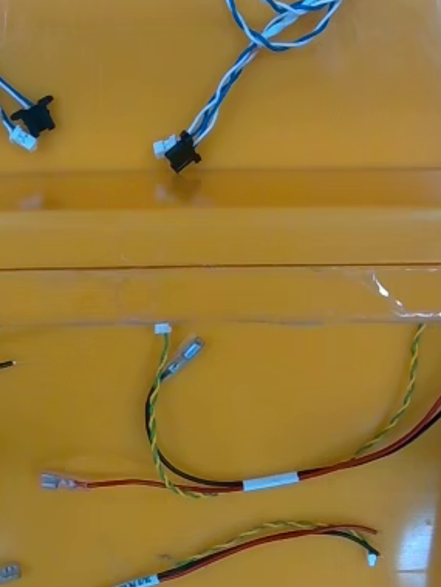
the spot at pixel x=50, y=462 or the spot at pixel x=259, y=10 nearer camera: The spot at pixel x=259, y=10
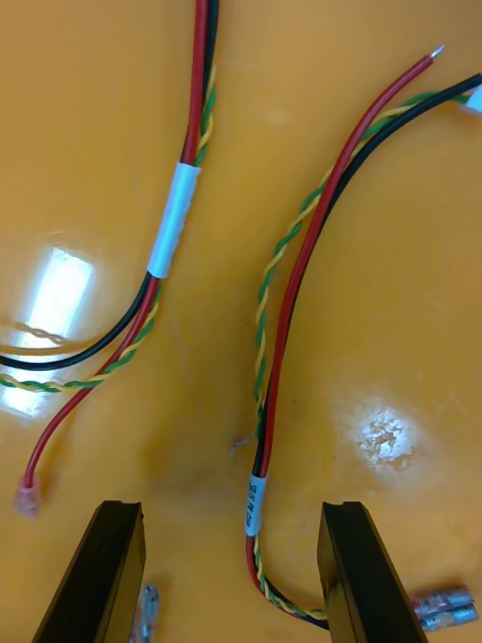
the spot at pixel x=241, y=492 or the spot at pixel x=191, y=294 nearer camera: The spot at pixel x=191, y=294
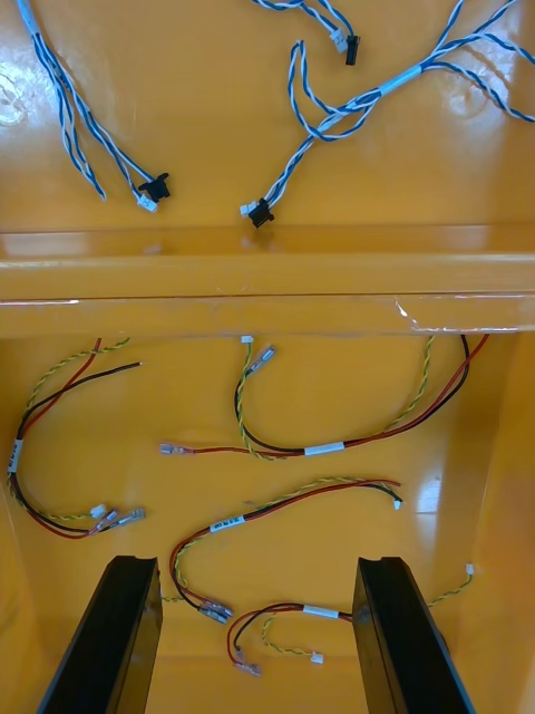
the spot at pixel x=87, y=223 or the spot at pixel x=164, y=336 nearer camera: The spot at pixel x=164, y=336
